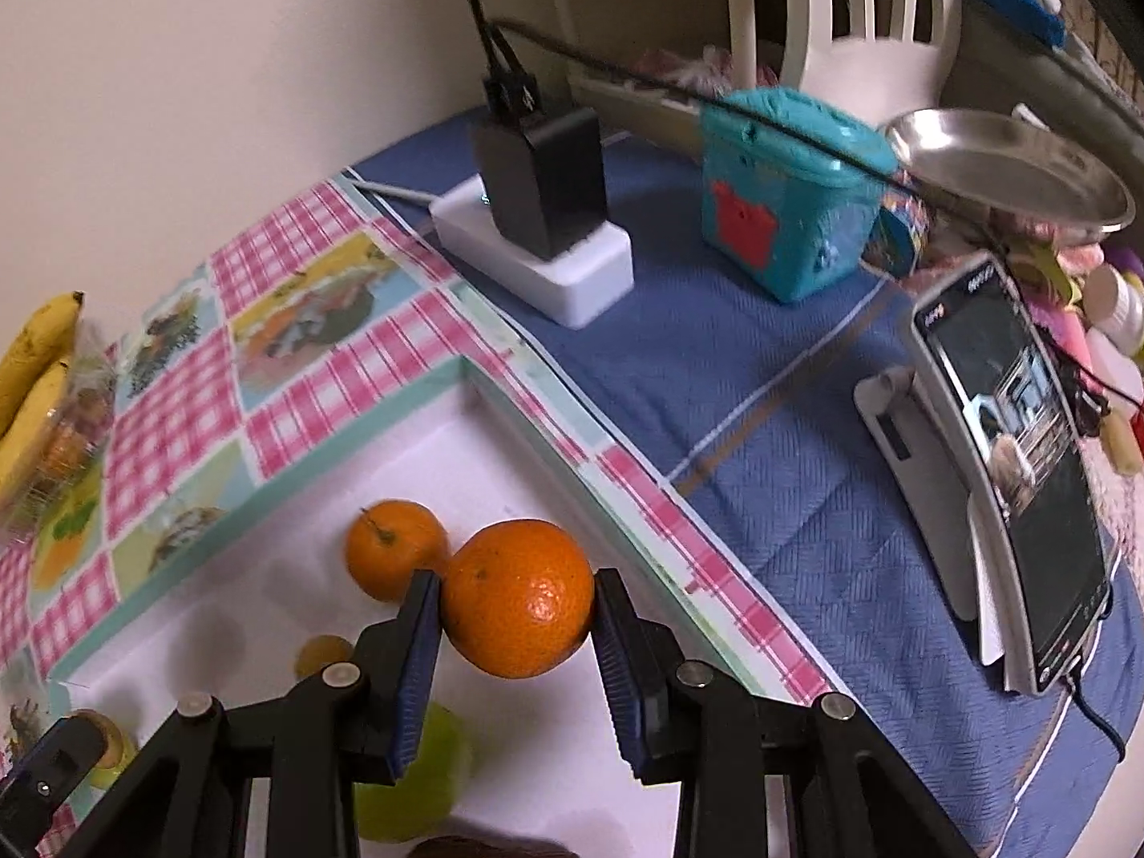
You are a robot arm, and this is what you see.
Depth of the white tray located at x=551, y=775 from the viewer? A rough figure will do. Answer in a sentence. From the viewpoint of this photo, the white tray located at x=551, y=775 is 5 inches away.
Let me know the depth of the round orange fruit located at x=519, y=584. A rough figure will do. Answer in a sentence. The camera sees the round orange fruit located at x=519, y=584 at a depth of 4 inches.
Determine whether the round orange fruit located at x=519, y=584 is narrower than 0.7 inches. (yes/no) no
What depth does the camera see the green fruit located at x=399, y=811 at? A rough figure will do. Answer in a sentence. In this image, the depth of the green fruit located at x=399, y=811 is roughly 4 inches.
